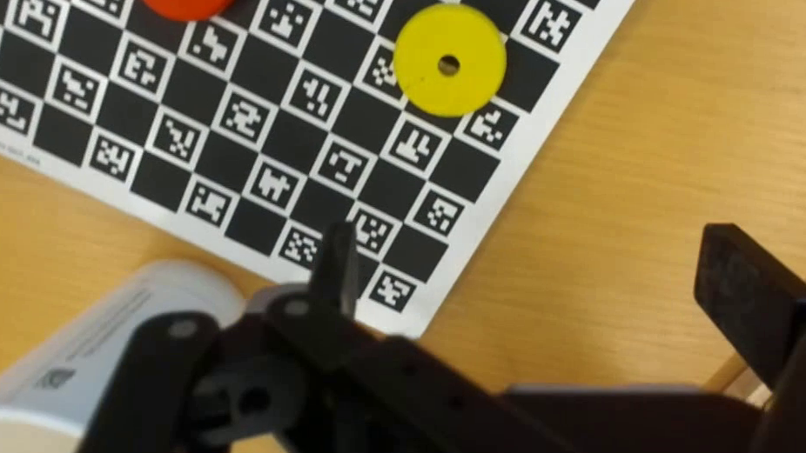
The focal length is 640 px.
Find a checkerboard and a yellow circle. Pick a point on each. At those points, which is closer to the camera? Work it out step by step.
Checkerboard: at (230, 123), depth ≈ 23.4 cm
Yellow circle: at (451, 54), depth ≈ 20.7 cm
Comparison: 20.7 < 23.4
Closer to the camera: yellow circle
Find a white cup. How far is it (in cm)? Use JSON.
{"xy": [17, 425], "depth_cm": 17.2}
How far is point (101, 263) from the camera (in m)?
0.268
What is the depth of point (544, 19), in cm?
21.0
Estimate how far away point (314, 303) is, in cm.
11.6
